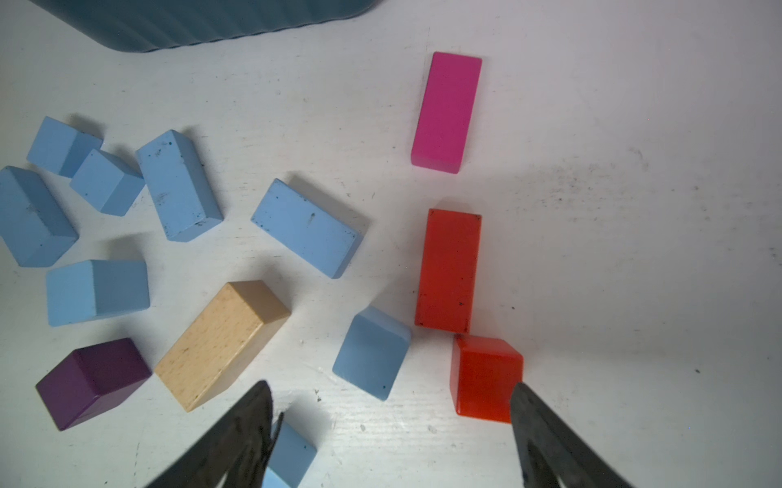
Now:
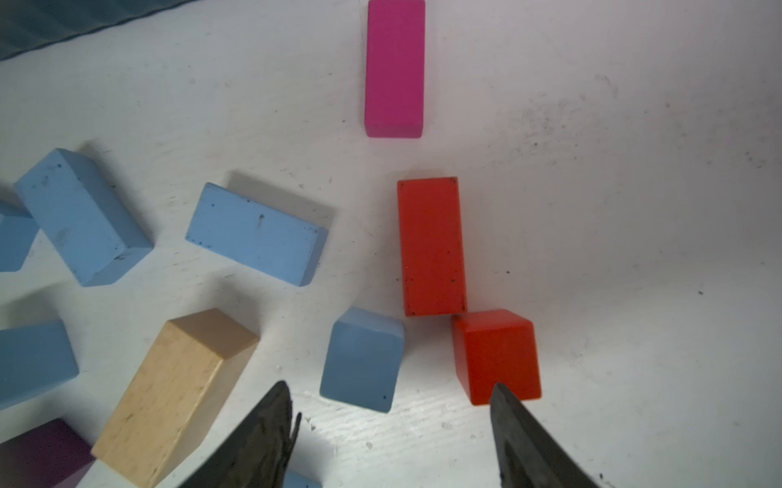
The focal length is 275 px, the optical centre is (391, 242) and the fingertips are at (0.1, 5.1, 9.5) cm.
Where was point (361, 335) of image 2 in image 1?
[374, 331]
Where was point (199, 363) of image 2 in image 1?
[245, 321]
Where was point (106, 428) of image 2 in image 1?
[167, 354]
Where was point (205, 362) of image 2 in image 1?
[249, 321]
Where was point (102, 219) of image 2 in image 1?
[192, 191]
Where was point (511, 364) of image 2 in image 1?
[498, 389]
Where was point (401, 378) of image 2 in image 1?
[400, 377]
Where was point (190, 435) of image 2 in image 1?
[225, 377]
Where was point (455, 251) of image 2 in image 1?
[467, 279]
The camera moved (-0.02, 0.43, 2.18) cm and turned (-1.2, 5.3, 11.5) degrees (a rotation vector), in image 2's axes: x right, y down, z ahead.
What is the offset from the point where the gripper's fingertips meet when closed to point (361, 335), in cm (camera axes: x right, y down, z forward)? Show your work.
Same point in image 1: (374, 331)
Lens distortion: small
With the camera's turn undone = (374, 331) rotated by (1.2, -5.3, -11.5) degrees = (366, 329)
Disparity in y = 329 - 335 = -6 px, too small to triangulate
Estimated depth ≈ 11.5 cm
Right of the camera ≈ -1.3 cm
Down from the camera ≈ 3.6 cm
Offset = (right, down, depth) - fingertips = (-1.3, 3.6, 11.5) - (0.1, 5.1, 9.5) = (-1.4, -1.5, 2.0) cm
Would the fingertips close on that exact spot? no
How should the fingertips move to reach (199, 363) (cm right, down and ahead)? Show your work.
Same point in image 1: (245, 321)
Lens distortion: small
With the camera's turn undone = (245, 321) rotated by (1.2, -5.3, -11.5) degrees = (231, 350)
Disparity in x = 231 - 199 = 32 px
Pixels from centre = 231 - 391 = -160 px
Depth = (focal length · move right - pixels from centre · move ahead) / disparity = (275 · (-0.02) - (-160) · 2.18) / 32 = (-5.5 - (-348.8)) / 32 = 343.3 / 32 = 10.7 cm
Right of the camera ≈ -7.5 cm
Down from the camera ≈ 4.5 cm
Offset = (right, down, depth) - fingertips = (-7.5, 4.5, 10.7) - (0.1, 5.1, 9.5) = (-7.6, -0.6, 1.2) cm
Would the fingertips close on that exact spot? no
